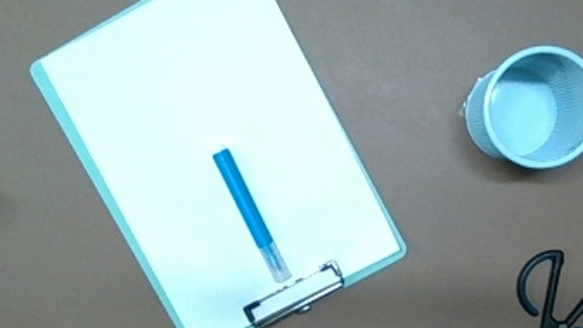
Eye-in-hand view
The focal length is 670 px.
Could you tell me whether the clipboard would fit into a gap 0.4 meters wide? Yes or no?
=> Yes
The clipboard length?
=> 0.311 meters
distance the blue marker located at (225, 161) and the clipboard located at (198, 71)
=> 0.084 meters
